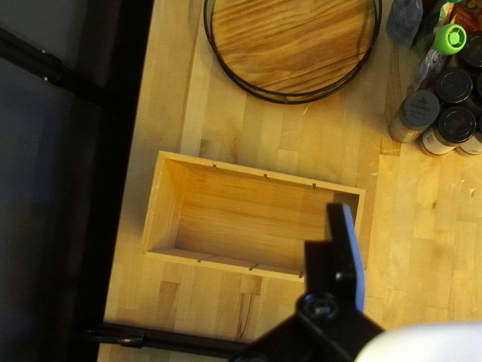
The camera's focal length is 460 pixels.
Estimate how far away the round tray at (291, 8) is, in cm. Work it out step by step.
True size ≈ 24.9 cm
Edges: (204, 22), (380, 22)
Size in pixels = 380 - 204 = 176 px
Distance from the camera = focal length · true size / size in pixels = 460 · 24.9 / 176 = 65.1 cm
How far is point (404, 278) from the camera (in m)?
0.623
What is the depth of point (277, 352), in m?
0.101
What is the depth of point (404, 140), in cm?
62.2
